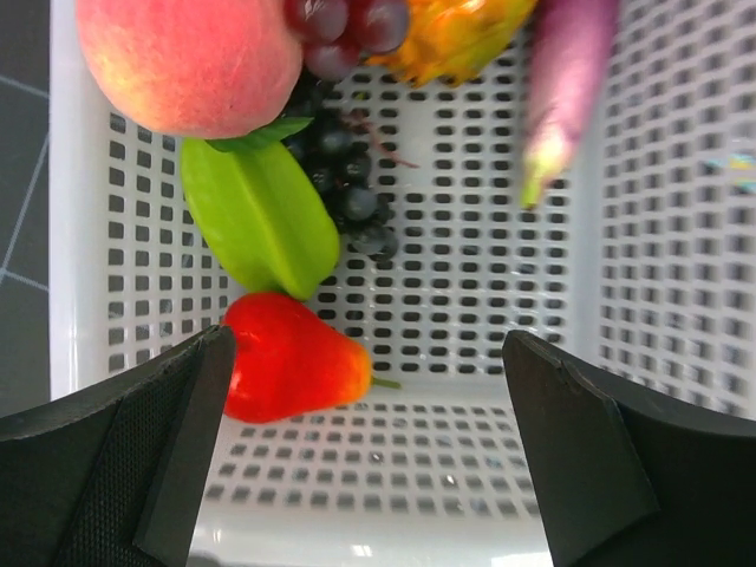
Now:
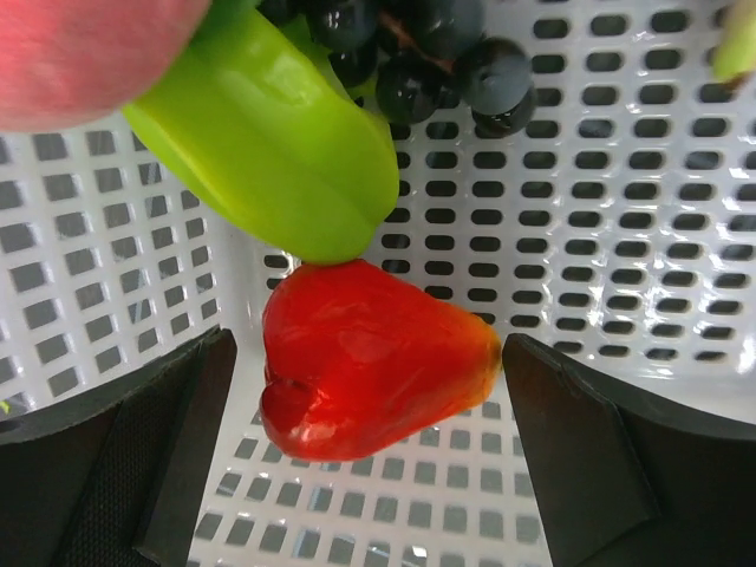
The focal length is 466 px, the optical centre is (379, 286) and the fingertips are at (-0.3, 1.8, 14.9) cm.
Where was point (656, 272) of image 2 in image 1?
[483, 332]
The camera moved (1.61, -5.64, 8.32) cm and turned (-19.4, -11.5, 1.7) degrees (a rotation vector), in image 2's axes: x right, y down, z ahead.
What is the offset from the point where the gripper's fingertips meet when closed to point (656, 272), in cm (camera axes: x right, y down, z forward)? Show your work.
Match in image 1: (483, 332)
Lens distortion: small
Without the rotation = (483, 332) rotated by (19.4, 11.5, -1.7) degrees = (591, 164)
Disparity in y = 164 − 272 = -108 px
Pixels from centre = 164 − 286 = -122 px
Depth = (focal length × move down − pixels from centre × move ahead) / disparity = (466 × (-5.64) − (-122) × 8.32) / (-108) = (-2628.24 − (-1015.04)) / (-108) = -1613.2 / (-108) = 14.9 cm
Right of the camera ≈ 9.0 cm
Down from the camera ≈ -0.4 cm
Offset = (right, down, depth) − fingertips = (9.0, -0.4, 14.9) − (-0.3, 1.8, 14.9) = (9.3, -2.2, 0.0) cm
Between the fingers? no
